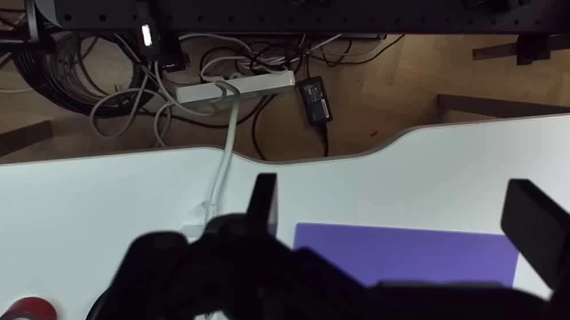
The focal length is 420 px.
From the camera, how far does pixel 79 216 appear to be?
48.2 centimetres

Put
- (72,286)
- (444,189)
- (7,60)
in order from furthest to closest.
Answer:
(7,60)
(444,189)
(72,286)

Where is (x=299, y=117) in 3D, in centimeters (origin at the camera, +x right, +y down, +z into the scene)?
(4.5, -12.8, 125.5)

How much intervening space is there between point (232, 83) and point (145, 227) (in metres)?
0.685

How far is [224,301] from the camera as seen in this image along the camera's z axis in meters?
0.119

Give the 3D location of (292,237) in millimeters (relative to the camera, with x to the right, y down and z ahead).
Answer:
(10, 95, 524)

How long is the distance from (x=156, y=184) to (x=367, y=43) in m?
0.910

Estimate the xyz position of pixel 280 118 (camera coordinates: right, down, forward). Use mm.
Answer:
(-13, -125, 1246)

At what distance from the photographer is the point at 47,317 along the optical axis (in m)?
0.489

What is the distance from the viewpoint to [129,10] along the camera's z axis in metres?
0.416

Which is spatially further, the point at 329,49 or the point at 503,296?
the point at 329,49

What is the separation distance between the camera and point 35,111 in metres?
1.154

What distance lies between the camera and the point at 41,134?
1.115m

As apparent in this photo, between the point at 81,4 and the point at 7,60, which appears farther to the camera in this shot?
the point at 7,60

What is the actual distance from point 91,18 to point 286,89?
80.4 centimetres

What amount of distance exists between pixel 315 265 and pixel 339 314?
0.053 feet

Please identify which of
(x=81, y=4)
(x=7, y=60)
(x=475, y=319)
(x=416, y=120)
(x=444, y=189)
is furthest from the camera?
(x=416, y=120)

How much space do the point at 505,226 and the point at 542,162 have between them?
48.6 cm

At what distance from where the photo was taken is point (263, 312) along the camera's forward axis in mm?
101

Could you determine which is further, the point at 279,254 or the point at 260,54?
the point at 260,54

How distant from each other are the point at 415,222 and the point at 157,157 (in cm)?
33.0

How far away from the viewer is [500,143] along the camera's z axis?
54.4 centimetres

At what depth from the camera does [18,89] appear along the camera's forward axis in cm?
113.4
